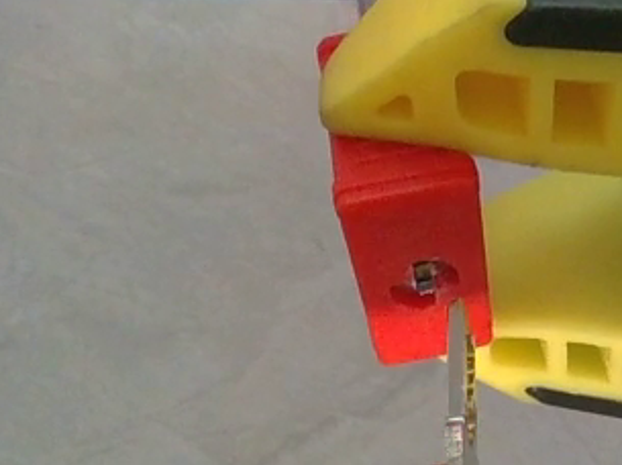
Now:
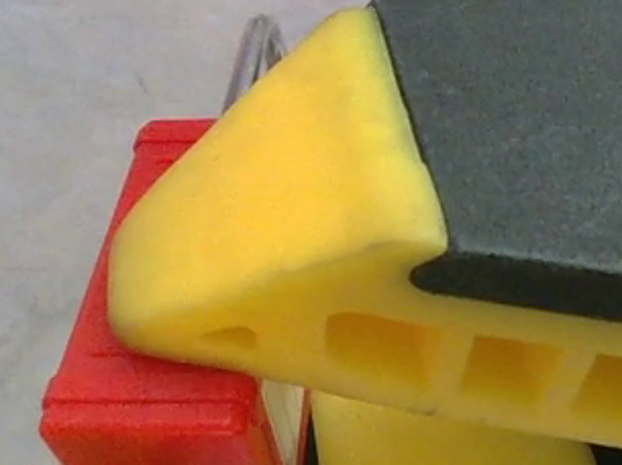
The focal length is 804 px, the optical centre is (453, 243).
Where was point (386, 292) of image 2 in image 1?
moved
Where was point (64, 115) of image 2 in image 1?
[254, 288]
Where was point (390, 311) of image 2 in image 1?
moved
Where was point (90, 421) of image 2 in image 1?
moved
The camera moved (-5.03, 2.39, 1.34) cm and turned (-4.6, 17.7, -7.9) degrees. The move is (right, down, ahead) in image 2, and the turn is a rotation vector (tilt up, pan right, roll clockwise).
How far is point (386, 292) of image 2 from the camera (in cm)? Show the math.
Same point in image 1: it moved, so can't triangulate
Estimated depth ~ 6.5 cm
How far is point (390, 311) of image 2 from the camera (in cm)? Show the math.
Same point in image 1: it moved, so can't triangulate
Estimated depth ~ 6.7 cm
